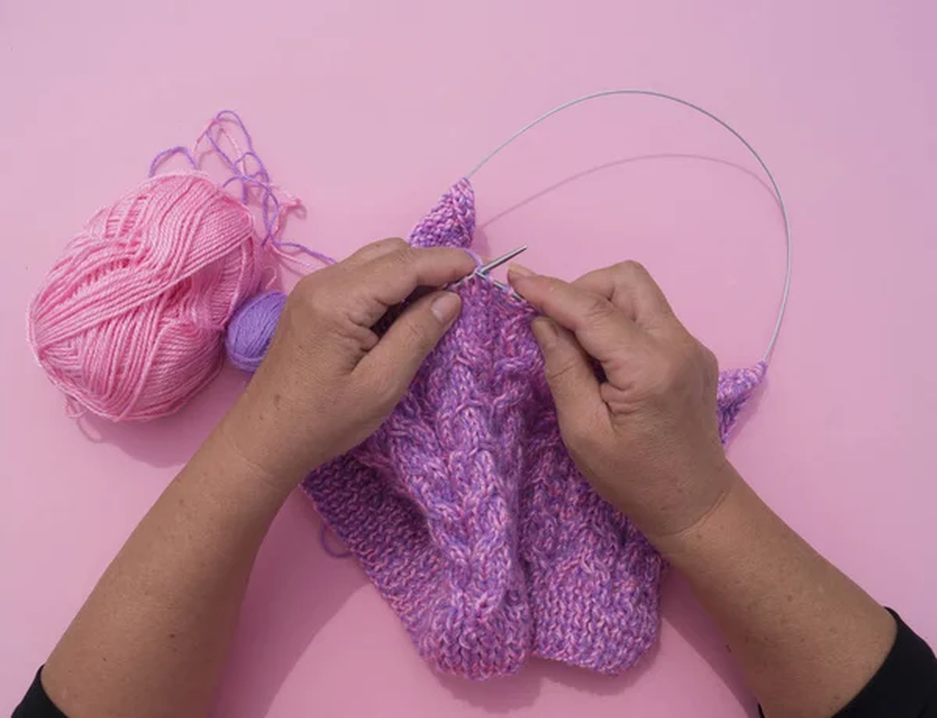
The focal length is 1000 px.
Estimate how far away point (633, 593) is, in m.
0.543
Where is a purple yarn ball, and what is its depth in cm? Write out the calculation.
Location: (253, 330)
Opposite edges: (236, 366), (272, 292)
Apparent span = √((272 - 236)² + (366 - 292)²) = 82 px
Real span ≈ 4.5 cm
Depth = focal length · real span / apparent span = 1000 · 4.5 / 82 = 54.9 cm
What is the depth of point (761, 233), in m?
0.603
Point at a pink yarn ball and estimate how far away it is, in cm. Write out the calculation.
Location: (147, 298)
Opposite edges: (69, 405), (222, 192)
Apparent span = √((222 - 69)² + (405 - 192)²) = 262 px
Real span ≈ 13.9 cm
Depth = focal length · real span / apparent span = 1000 · 13.9 / 262 = 53.1 cm
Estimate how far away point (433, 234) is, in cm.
53.9
